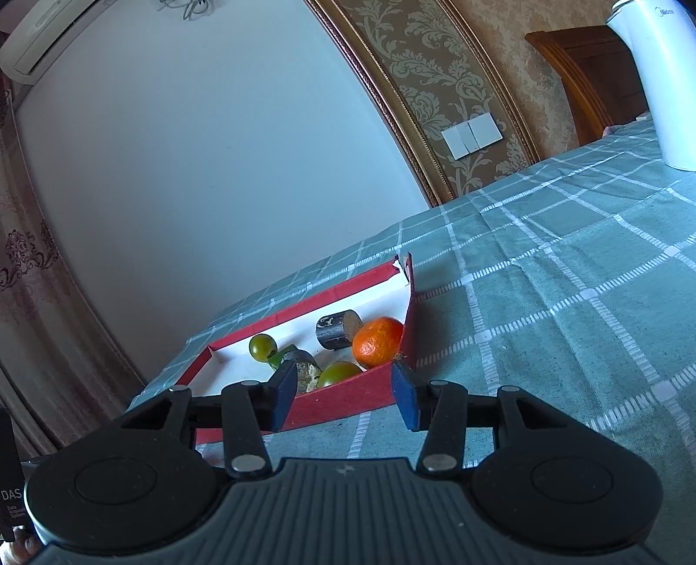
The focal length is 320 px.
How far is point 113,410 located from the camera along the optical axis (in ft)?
2.901

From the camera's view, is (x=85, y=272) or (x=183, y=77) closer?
(x=183, y=77)

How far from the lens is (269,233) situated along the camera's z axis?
0.955 metres

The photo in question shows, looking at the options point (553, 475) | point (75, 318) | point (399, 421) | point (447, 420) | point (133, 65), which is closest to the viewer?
point (553, 475)

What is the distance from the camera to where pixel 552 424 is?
0.211 feet

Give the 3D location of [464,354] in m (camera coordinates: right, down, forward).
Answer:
(0.082, 0.050, 0.216)

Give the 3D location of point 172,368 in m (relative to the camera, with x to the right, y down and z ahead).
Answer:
(-0.369, 0.180, 0.597)

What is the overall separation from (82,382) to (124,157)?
80.0cm

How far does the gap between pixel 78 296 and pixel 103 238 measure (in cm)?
25.8

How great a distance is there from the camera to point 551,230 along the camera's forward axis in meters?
0.301

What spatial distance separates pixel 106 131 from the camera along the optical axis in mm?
837

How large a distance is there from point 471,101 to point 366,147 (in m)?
0.346

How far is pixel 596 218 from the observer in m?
0.267

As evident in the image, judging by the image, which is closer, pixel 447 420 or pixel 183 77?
pixel 447 420

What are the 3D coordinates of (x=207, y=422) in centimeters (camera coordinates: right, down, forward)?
(-4.0, 4.0, 8.1)

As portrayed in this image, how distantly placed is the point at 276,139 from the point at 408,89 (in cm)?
40.4

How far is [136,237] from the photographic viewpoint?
944mm

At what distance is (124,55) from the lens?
756mm

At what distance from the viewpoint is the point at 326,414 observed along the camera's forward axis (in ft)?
0.720

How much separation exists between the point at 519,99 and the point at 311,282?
0.886 meters

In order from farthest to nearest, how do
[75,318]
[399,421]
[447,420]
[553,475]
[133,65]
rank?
[75,318] > [133,65] > [399,421] > [447,420] > [553,475]

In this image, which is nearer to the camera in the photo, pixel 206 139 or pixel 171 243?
pixel 206 139

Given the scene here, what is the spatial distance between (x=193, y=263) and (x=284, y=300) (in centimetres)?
54.2
